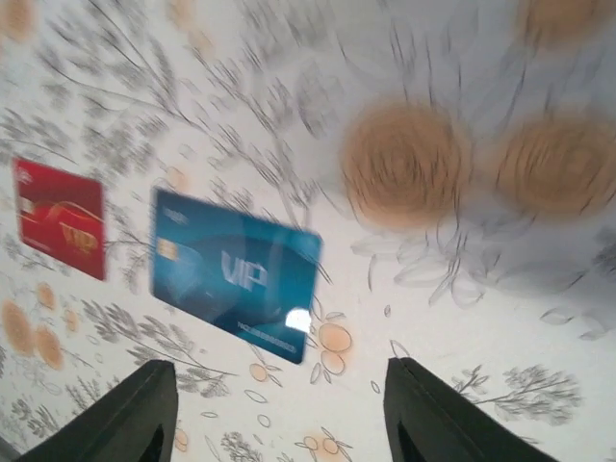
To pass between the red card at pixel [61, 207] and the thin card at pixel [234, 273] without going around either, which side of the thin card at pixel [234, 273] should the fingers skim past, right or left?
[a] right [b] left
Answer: [b] left
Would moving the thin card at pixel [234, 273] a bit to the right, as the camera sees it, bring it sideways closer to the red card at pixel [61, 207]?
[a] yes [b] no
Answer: [b] no
